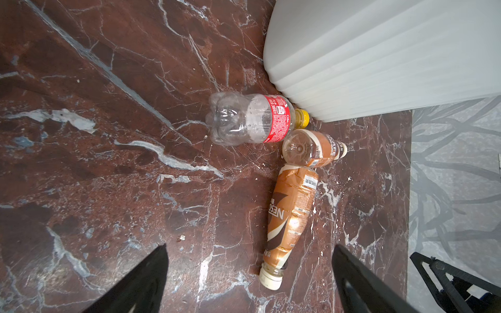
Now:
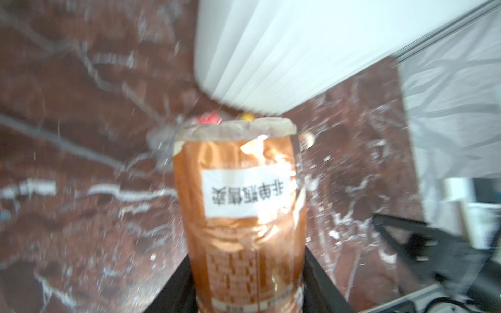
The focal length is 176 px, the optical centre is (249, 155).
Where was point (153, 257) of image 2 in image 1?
[182, 238]
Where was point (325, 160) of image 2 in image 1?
[347, 179]
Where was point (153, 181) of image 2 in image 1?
[199, 151]
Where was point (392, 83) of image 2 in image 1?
[406, 125]
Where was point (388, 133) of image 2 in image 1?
[396, 170]
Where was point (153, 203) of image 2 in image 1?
[194, 176]
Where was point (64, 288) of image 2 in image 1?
[80, 251]
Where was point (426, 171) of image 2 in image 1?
[414, 213]
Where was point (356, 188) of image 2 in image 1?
[365, 214]
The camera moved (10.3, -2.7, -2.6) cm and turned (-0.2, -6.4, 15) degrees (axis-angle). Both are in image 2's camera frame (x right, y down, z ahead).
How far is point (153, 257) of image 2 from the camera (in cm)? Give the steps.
In image 1: (182, 238)
Lens distortion: small, but non-square pixels can throw off triangulation
Estimated depth ≈ 24.3 cm
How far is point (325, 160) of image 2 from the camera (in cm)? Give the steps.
In image 1: (347, 179)
Lens distortion: small
Without the rotation = (347, 179) rotated by (0.2, 6.4, -15) degrees = (377, 149)
Parallax in x = 377 − 325 = 52 px
Pixels from centre = 377 − 249 = 128 px
Depth = (focal length × move right − pixels from centre × move ahead) / parallax = (176 × 10.3 − 128 × (-2.6)) / 52 = (1812.8 − (-332.8)) / 52 = 2145.6 / 52 = 41.3 cm
